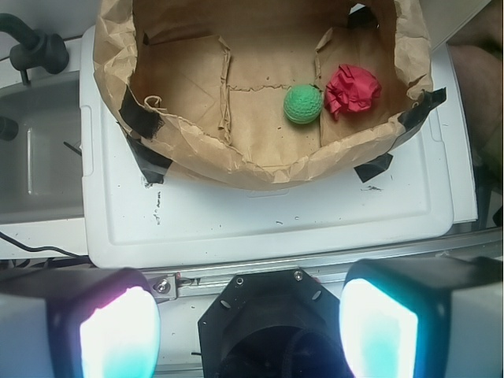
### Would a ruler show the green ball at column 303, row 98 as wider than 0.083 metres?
nope

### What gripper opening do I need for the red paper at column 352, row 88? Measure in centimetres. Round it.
About 5 centimetres across.

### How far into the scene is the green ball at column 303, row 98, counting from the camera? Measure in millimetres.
255 millimetres, roughly.

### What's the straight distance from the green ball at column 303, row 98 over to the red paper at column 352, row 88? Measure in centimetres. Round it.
Straight line: 5 centimetres.

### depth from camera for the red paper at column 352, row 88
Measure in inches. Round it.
Close to 10 inches.

